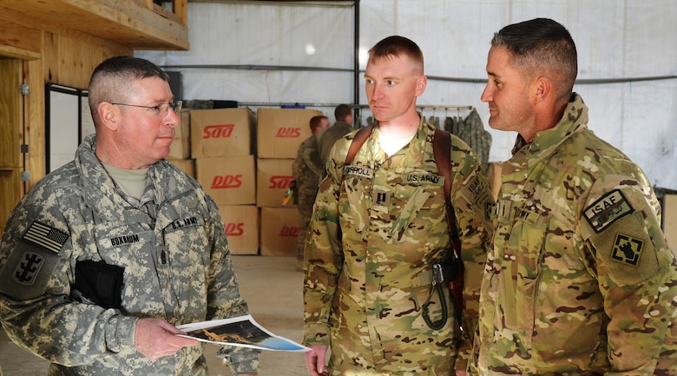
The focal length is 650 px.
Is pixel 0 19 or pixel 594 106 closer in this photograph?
pixel 0 19

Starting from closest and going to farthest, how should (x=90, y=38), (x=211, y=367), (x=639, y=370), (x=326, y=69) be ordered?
(x=639, y=370) → (x=211, y=367) → (x=90, y=38) → (x=326, y=69)

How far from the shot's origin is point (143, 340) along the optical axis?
1624 mm

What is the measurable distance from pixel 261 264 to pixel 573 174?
270 inches

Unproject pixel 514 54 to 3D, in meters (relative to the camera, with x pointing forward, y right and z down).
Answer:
(1.62, 0.44, -0.34)

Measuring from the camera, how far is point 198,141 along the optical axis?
8625 millimetres

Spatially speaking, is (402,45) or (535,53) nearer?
(535,53)

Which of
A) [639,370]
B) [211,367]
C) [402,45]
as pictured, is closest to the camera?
[639,370]

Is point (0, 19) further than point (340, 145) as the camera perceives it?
Yes

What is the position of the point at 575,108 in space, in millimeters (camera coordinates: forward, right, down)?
(1562, 572, -191)

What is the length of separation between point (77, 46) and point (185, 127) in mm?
2643

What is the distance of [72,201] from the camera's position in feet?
5.74

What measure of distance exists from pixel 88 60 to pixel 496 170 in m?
5.06

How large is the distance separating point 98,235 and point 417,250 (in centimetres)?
102

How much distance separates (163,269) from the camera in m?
1.83

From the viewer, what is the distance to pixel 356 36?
8.80 m

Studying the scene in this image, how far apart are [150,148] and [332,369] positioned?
1.02m

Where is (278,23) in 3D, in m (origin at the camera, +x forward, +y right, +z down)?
(8.86, -0.83, -2.26)

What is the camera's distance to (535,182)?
156 centimetres

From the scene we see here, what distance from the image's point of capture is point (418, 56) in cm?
233

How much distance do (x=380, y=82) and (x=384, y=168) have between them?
308 mm

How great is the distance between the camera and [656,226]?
1.35m

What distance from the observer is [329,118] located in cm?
887
